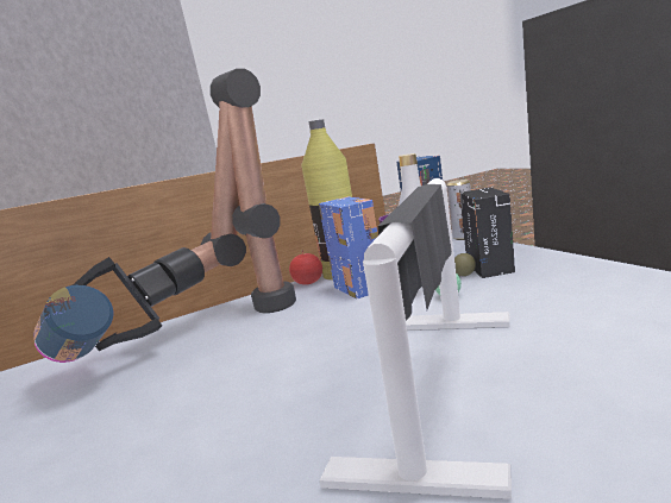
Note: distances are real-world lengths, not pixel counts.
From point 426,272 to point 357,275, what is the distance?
41.9cm

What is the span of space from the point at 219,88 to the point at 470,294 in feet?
1.71

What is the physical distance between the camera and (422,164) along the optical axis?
1.00 metres

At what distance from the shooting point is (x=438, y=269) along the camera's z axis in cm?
47.4

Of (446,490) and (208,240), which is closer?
(446,490)

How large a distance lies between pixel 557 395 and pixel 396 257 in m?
0.26

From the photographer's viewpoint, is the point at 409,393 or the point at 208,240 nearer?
the point at 409,393

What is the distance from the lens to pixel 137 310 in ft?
4.12

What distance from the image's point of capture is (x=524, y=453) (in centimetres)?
40.2

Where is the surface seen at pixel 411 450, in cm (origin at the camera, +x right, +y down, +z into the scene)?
(6.1, 15.9, 37.7)

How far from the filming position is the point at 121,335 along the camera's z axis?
733 mm

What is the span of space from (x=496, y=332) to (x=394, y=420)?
0.31 m

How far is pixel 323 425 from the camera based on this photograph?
50.7cm

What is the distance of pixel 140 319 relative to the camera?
49.64 inches

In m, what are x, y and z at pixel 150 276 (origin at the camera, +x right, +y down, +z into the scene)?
(-0.284, 0.039, 0.789)

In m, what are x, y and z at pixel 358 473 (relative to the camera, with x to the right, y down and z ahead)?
(0.021, 0.190, 0.407)

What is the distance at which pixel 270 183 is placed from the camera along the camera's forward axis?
1347 millimetres

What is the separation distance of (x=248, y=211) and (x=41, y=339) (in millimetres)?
340

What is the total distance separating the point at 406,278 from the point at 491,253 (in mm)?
397

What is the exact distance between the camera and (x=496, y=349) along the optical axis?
58.8 centimetres
